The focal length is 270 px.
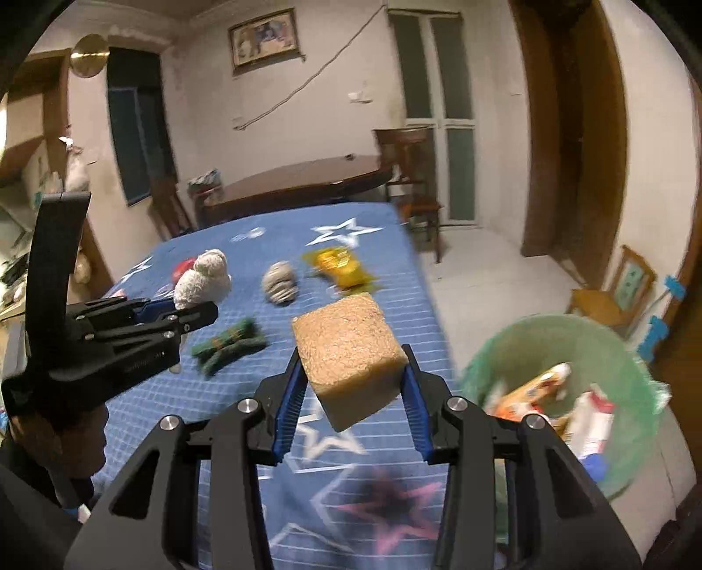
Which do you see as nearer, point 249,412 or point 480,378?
point 249,412

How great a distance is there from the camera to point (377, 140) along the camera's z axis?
179.4 cm

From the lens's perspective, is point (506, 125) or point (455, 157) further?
point (455, 157)

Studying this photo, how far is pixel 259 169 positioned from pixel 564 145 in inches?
95.16

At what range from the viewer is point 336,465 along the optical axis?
0.172 metres

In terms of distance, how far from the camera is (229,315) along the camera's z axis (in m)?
0.351

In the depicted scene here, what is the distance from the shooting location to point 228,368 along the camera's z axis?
0.266m

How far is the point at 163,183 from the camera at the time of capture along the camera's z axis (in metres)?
1.422

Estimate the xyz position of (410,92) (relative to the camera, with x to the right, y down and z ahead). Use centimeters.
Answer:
(44.1, -157.2, 169.2)

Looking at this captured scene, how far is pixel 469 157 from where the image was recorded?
1.958 meters

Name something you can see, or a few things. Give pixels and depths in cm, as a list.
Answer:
- grey striped ball (280, 281): 35.5 cm
- green knotted rag (229, 343): 27.9 cm
- tan sponge block (347, 350): 10.3 cm
- blue star cloth (294, 495): 15.1 cm
- green bin (566, 393): 26.7 cm
- yellow wrapper (342, 266): 35.9 cm

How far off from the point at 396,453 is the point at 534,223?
2008 millimetres

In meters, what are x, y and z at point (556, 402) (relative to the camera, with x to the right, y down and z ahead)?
(0.282, 0.158, 0.273)

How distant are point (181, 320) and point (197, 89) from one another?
260.8cm

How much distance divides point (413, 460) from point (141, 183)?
2.175 metres

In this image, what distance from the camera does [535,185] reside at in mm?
1453

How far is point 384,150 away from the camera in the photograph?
6.035ft

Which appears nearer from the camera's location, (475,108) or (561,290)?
(561,290)
